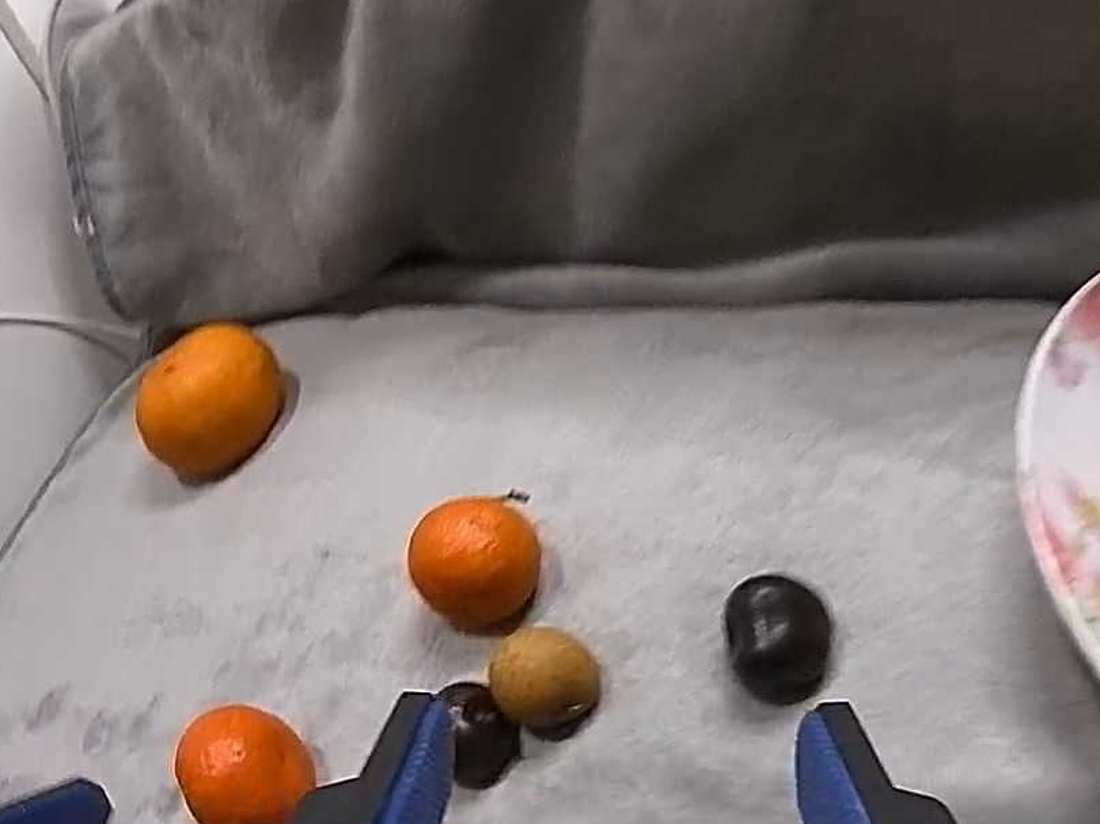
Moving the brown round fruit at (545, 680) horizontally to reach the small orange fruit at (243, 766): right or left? left
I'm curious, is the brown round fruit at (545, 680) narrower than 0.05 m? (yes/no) Yes.
